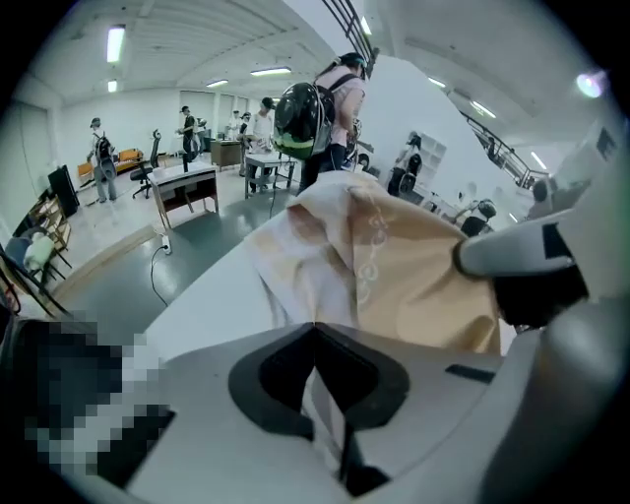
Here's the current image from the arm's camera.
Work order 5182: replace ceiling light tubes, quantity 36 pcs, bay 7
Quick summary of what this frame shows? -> A gripper is holding a tan and white cloth in a bright workshop-like room, with several people standing around desks in the background.
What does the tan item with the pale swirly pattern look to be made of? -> Fabric
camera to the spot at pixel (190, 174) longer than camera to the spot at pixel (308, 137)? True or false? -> true
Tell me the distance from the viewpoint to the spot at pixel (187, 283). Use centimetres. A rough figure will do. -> 81 centimetres
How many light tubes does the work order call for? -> The work order calls for 36 pcs.
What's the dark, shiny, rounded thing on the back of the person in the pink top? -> A backpack
